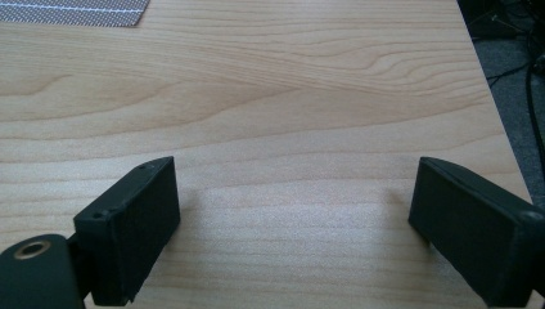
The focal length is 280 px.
farther from camera: the surface at <206, 195> or the surface at <64, 31>? Use a full sentence.
Comparing the surface at <64, 31> and the surface at <206, 195>, the more distant object is the surface at <64, 31>.
Please compute the straight-line distance between the surface at <17, 75> and the surface at <343, 196>. Use a full sentence.
The actual distance between the surface at <17, 75> and the surface at <343, 196> is close to 16.1 centimeters.
Estimate how far from the lens the surface at <343, 196> is. Use a full sentence.
From the lens, the surface at <343, 196> is about 10.6 centimeters away.
Is the surface at <234, 148> out past 20 centimeters from the camera?
No
Depth order question: does the surface at <154, 149> come after the surface at <247, 281> going away from the camera?
Yes
Checking: how far is the surface at <206, 195> from the surface at <154, 149>? Reply in plain English.
Straight-line distance, the surface at <206, 195> to the surface at <154, 149>: 3.0 centimeters.
Distance, the surface at <64, 31> to the surface at <247, 281>? Use a full sentence.
In the real scene, the surface at <64, 31> and the surface at <247, 281> are separated by 15.8 centimeters, point to point.
